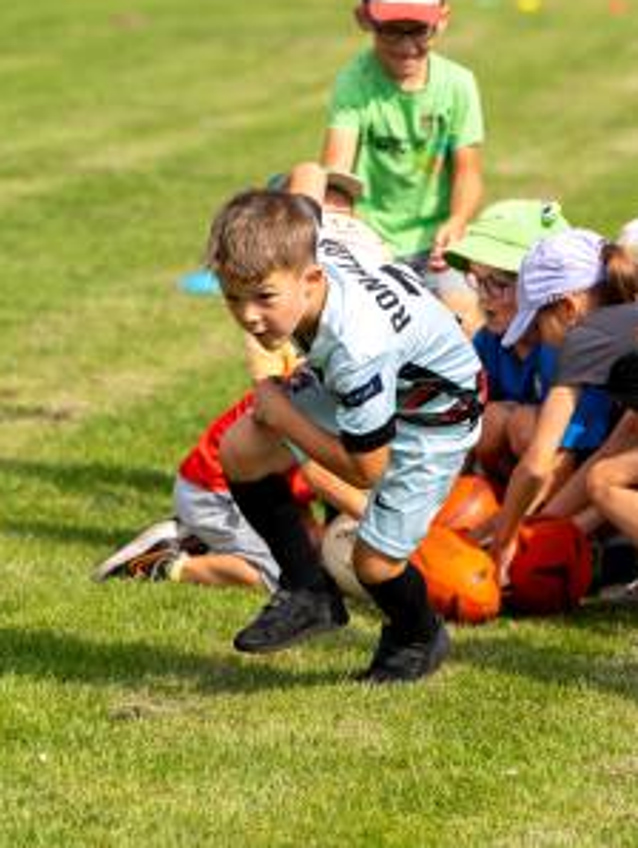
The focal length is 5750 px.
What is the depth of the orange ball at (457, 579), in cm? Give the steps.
Endpoints: (454, 529), (454, 623)
Physical size ≈ 28.0 cm
Size in pixels = 623 - 529 = 94 px
Distance from the camera = focal length * physical size / size in pixels = 5750 * 28.0 / 94 = 1712.8 cm
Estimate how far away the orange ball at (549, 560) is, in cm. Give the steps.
Endpoints: (548, 516), (548, 615)
Physical size ≈ 29.7 cm
Size in pixels = 615 - 516 = 99 px
Distance from the camera = focal length * physical size / size in pixels = 5750 * 29.7 / 99 = 1725.0 cm
